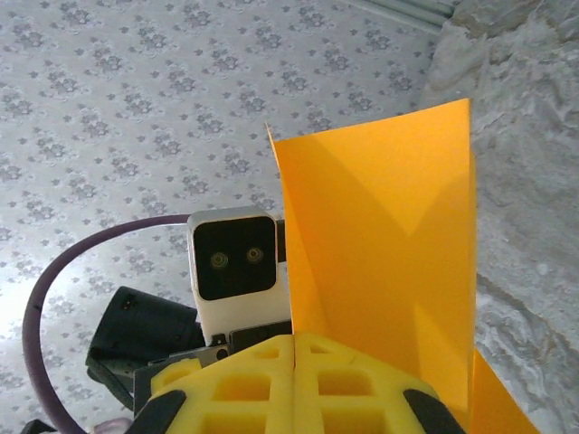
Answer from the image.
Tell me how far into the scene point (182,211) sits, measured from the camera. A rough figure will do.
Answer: 65 centimeters
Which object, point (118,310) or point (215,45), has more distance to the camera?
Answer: point (215,45)
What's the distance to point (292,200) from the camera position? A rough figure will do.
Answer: 13 centimeters
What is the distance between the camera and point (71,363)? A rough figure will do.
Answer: 65 centimeters
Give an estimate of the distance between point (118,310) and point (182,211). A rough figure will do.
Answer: 43 centimeters
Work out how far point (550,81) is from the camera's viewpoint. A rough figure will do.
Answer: 34 centimeters
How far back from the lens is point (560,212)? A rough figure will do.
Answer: 30 centimeters
